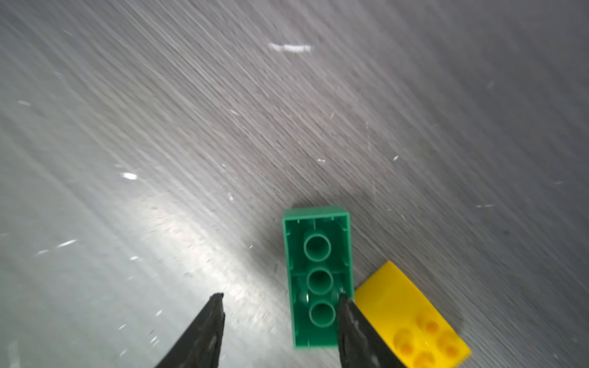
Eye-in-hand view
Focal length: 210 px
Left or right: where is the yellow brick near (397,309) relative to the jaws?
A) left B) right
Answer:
B)
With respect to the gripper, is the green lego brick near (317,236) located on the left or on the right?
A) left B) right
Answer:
B)
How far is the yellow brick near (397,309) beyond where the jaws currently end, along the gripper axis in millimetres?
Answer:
8 mm
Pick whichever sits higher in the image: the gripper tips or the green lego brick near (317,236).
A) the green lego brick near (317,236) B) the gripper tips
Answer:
A)
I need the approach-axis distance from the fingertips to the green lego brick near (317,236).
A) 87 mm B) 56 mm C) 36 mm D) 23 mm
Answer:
D)
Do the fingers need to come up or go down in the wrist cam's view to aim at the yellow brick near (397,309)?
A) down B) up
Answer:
A)
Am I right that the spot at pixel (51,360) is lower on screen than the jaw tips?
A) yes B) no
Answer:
A)
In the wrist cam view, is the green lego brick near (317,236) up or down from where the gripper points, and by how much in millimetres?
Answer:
17 mm up
